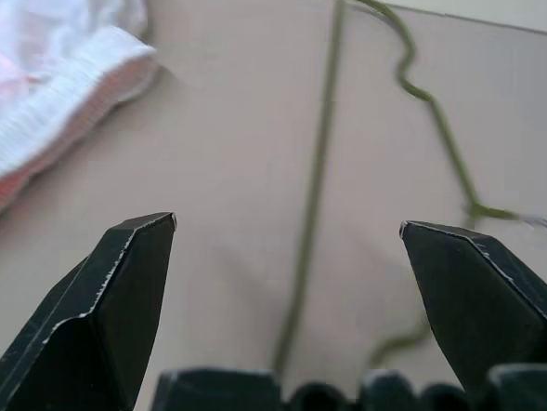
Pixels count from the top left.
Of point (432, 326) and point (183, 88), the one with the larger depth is point (183, 88).
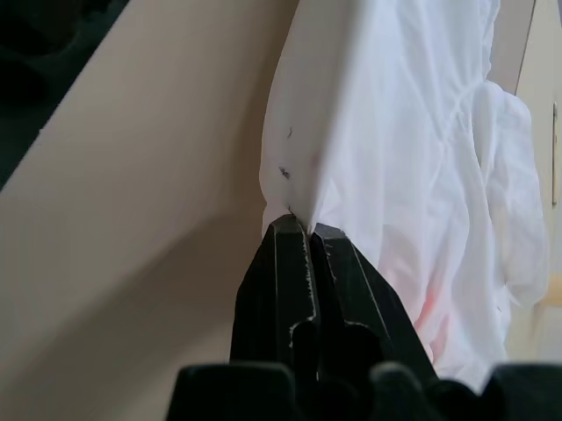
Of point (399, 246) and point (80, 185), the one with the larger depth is point (399, 246).
